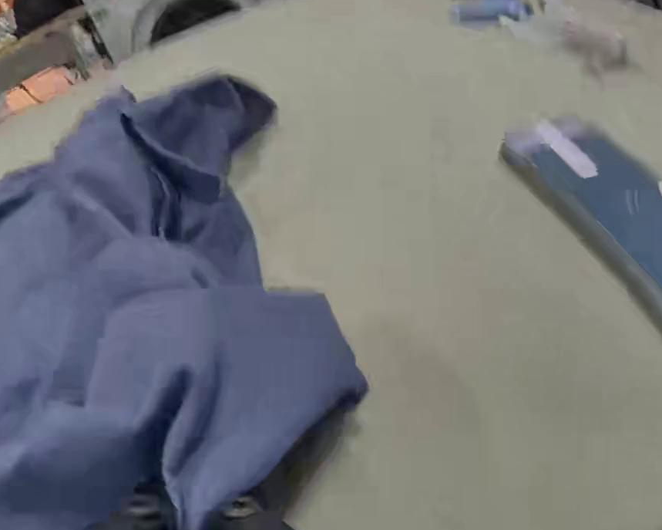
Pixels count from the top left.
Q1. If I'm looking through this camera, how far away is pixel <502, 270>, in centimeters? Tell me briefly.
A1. About 18.2cm from the camera.

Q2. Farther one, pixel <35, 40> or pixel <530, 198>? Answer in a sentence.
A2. I'd go with pixel <35, 40>.

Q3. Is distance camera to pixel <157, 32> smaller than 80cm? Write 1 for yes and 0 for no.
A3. 0

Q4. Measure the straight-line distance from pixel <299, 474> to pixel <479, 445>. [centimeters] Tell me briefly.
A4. Just about 5.8cm.

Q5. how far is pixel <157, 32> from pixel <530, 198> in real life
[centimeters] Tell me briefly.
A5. Roughly 136.0cm.

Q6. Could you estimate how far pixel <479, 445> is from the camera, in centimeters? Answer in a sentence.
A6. It's 13.0cm away.

